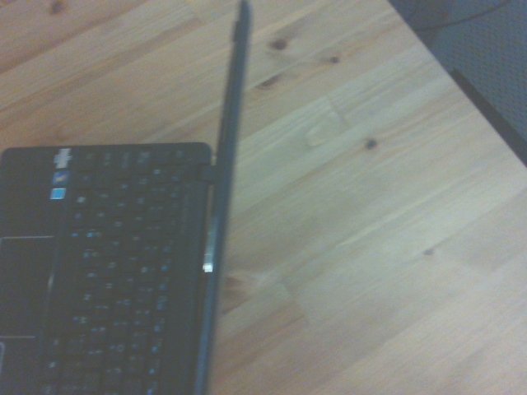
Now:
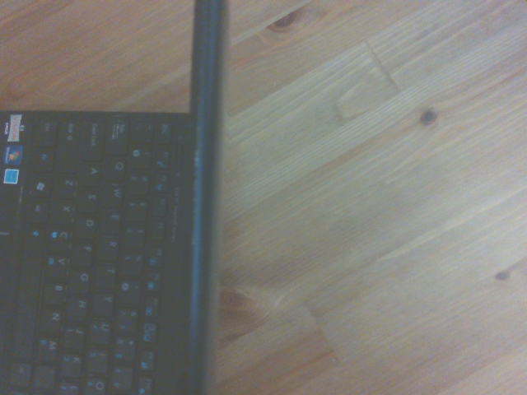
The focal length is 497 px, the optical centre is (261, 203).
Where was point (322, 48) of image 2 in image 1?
[293, 99]
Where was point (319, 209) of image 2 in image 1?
[293, 210]
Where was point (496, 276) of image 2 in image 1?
[424, 253]
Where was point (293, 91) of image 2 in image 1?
[272, 128]
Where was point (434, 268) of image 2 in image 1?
[379, 251]
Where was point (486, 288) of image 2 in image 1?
[418, 264]
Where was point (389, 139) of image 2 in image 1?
[343, 160]
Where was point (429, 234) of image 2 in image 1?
[374, 226]
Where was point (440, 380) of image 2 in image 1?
[386, 334]
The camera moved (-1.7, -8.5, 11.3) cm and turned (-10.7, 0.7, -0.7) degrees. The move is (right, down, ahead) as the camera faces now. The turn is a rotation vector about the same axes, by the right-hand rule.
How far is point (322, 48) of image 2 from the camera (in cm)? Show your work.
In image 1: (293, 99)
Lens distortion: small
With the camera's turn undone = (293, 99) rotated by (10.7, -0.7, 0.7) degrees = (291, -3)
Shift in y = -3 - 48 = -51 px
Pixels from centre = -3 - 203 = -206 px
Depth = (focal length * move down - pixels from centre * move ahead) / shift = (497 * (-8.5) - (-206) * 11.3) / (-51) = (-4224.5 - (-2327.8)) / (-51) = -1896.7 / (-51) = 37.2 cm
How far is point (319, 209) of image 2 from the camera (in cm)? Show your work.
In image 1: (293, 210)
Lens distortion: small
With the camera's turn undone = (293, 210) rotated by (10.7, -0.7, 0.7) degrees = (288, 117)
Shift in y = 117 - 209 = -92 px
Pixels from centre = 117 - 203 = -86 px
Depth = (focal length * move down - pixels from centre * move ahead) / shift = (497 * (-8.5) - (-86) * 11.3) / (-92) = (-4224.5 - (-971.8)) / (-92) = -3252.7 / (-92) = 35.4 cm
